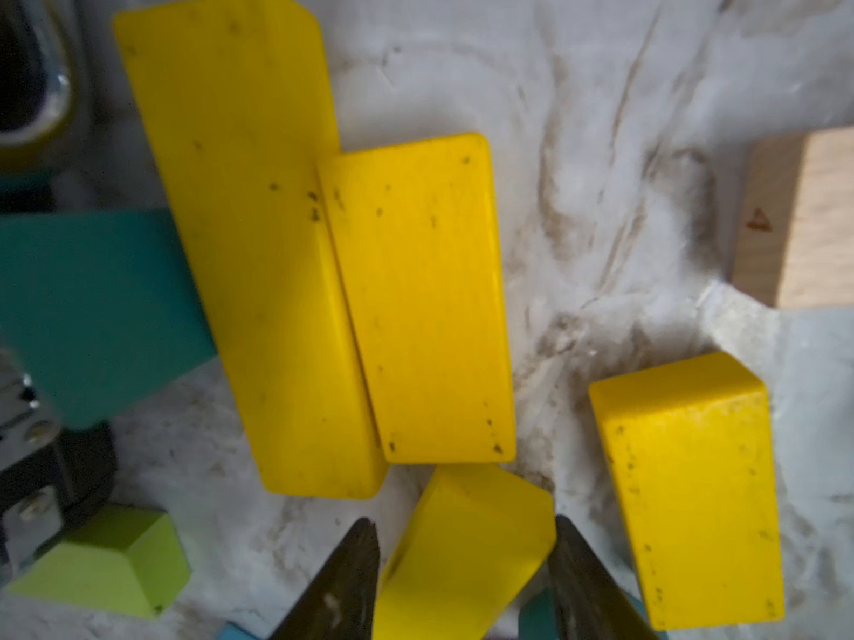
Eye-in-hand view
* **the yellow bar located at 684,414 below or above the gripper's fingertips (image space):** Above.
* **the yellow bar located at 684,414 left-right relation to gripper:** Right.
